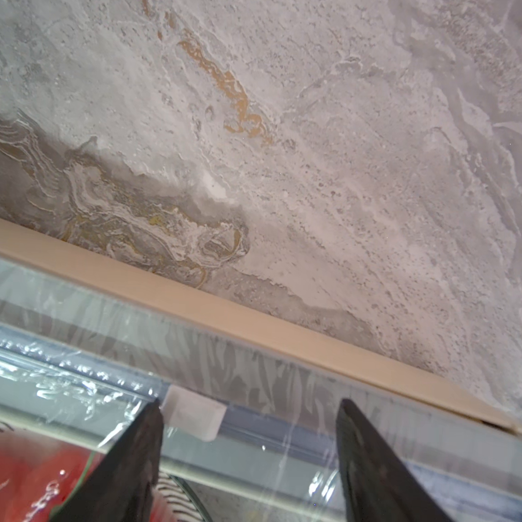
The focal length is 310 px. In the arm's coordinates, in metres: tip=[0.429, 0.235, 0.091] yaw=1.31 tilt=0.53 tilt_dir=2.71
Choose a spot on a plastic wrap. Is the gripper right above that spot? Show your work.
Plastic wrap: at (44, 378)
Where the gripper would land: (244, 402)
Gap right in the image: about -0.067 m
Gap up in the image: about 0.009 m
Image right, in the arm's axes = (cos(yaw), sin(yaw)) = (cos(1.31), sin(1.31)) = (0.258, 0.966)
Image up, in the arm's axes = (-sin(yaw), cos(yaw)) = (-0.966, 0.258)
Move = gap right * image right + gap up * image up = -0.067 * (0.258, 0.966) + 0.009 * (-0.966, 0.258) = (-0.026, -0.062) m
Target = tip + move = (0.429, 0.235) + (-0.026, -0.062) = (0.403, 0.173) m
Distance to move = sqrt((-0.026)^2 + (-0.062)^2) = 0.067 m
Lined up (within 0.02 m)? 0.067 >= 0.02, so no
